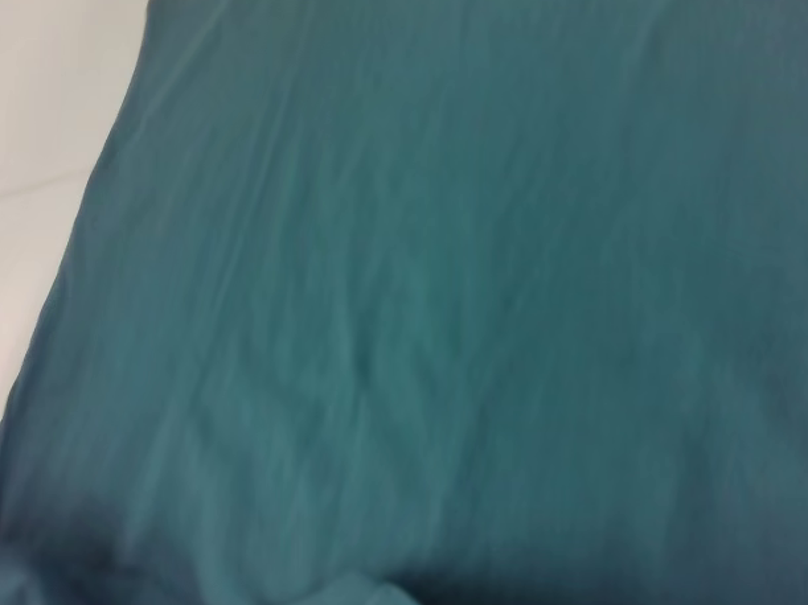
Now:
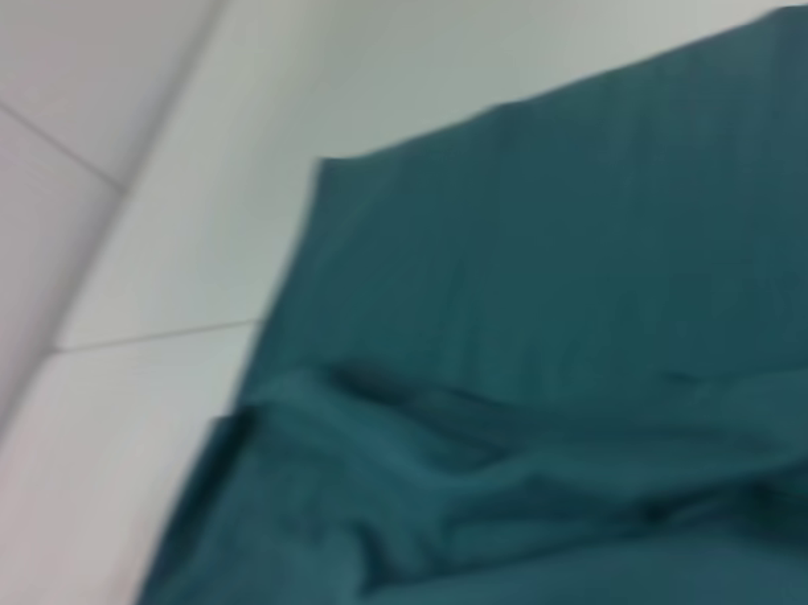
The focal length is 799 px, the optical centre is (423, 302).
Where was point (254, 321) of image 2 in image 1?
[90, 172]
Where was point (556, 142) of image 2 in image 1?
out of view
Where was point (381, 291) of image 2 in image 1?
[219, 127]
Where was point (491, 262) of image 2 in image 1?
[327, 86]
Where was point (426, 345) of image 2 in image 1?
[261, 174]
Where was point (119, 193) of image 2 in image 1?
out of view
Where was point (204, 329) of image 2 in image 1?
[39, 186]
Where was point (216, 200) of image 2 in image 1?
[54, 56]
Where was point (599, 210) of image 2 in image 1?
[433, 23]
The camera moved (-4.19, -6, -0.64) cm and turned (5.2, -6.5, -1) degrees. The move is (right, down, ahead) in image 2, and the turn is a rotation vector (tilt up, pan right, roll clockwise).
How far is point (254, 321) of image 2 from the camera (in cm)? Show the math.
Match in image 1: (90, 172)
Lens distortion: small
Corrected for the turn = (90, 172) rotated by (-5.2, 6.5, 1) degrees = (196, 244)
Disparity in y = 244 − 321 = -77 px
Pixels from centre = 244 − 302 = -58 px
Depth = (focal length × move down − pixels from centre × move ahead) ÷ disparity = (799 × (-6) − (-58) × (-0.64)) ÷ (-77) = (-4794 − 37.12) ÷ (-77) = -4831.12 ÷ (-77) = 62.7 cm
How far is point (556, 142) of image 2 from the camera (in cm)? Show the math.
Match in image 1: out of view, so can't triangulate
Depth by eye ≈ 51.5 cm
